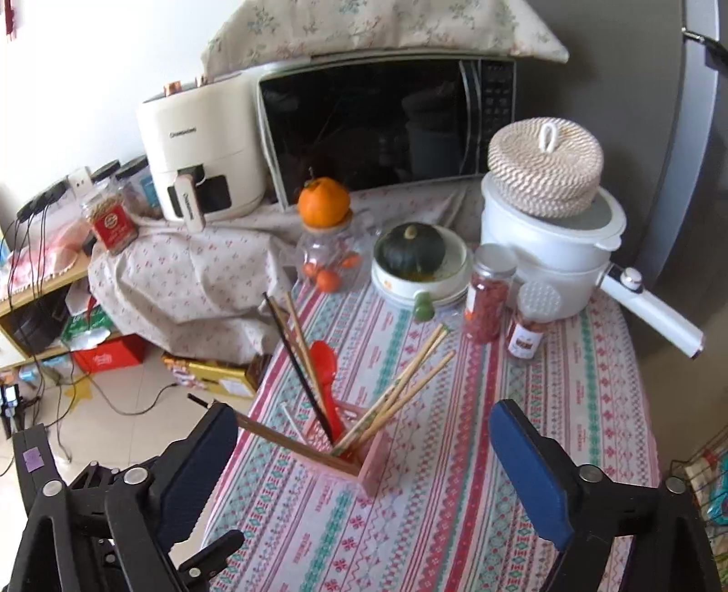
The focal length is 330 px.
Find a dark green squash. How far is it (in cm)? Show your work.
Location: (410, 251)
Opposite edges: (378, 244), (444, 257)
Size in the image = sqrt((444 - 378)**2 + (257 - 244)**2) = 67 px
Actual size ~ 10.9 cm
Distance = focal length * actual size / size in the image = 330 * 10.9 / 67 = 53.7 cm
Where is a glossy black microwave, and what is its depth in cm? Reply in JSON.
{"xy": [387, 120], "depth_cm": 52.1}
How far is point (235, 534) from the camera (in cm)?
17.0
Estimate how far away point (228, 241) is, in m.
0.624
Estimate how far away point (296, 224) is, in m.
0.648
